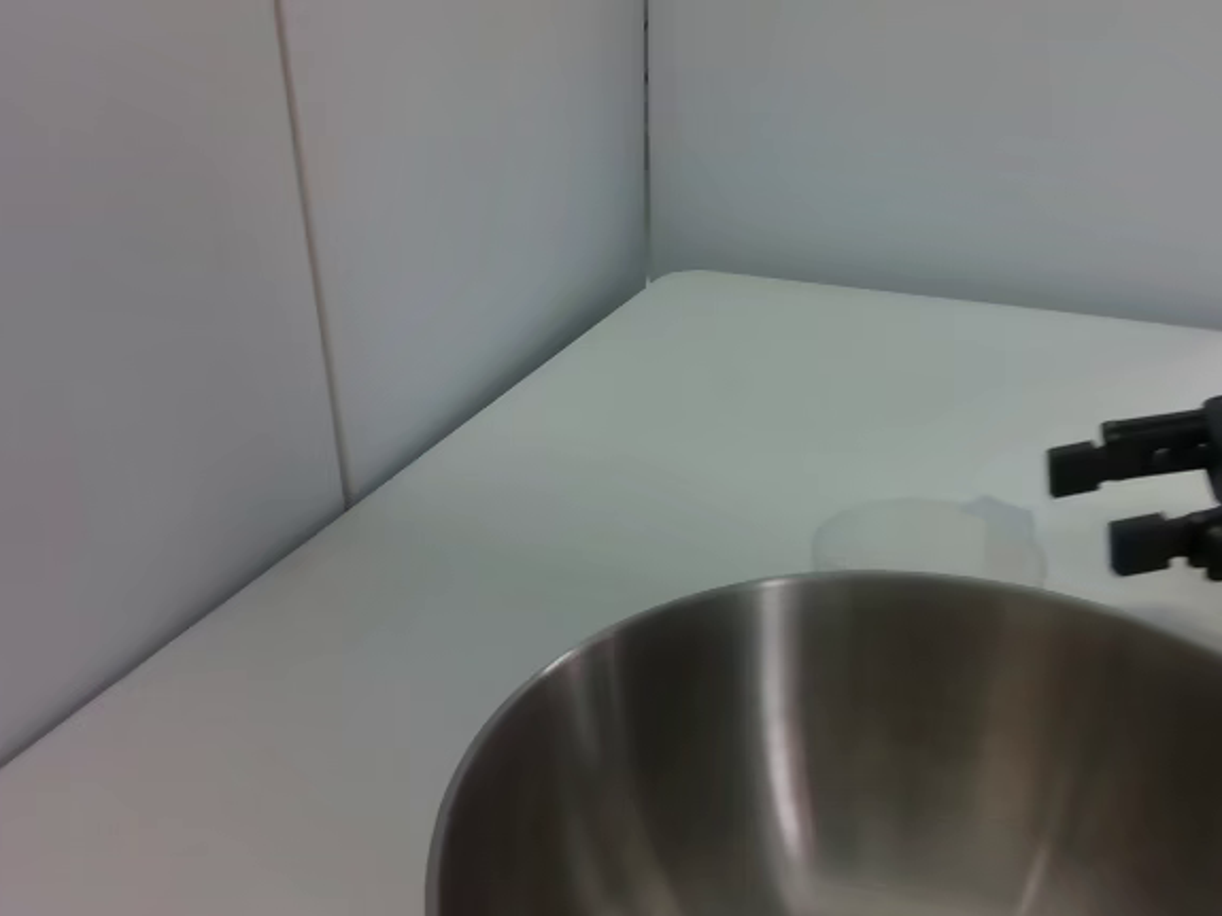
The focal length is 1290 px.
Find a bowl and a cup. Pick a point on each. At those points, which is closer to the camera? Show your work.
Bowl: at (891, 808), depth ≈ 37.3 cm
Cup: at (931, 536), depth ≈ 55.9 cm
Depths: 37.3 < 55.9
Closer to the camera: bowl
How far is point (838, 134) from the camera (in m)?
0.805
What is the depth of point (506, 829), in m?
0.305
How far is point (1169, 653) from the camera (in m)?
0.334
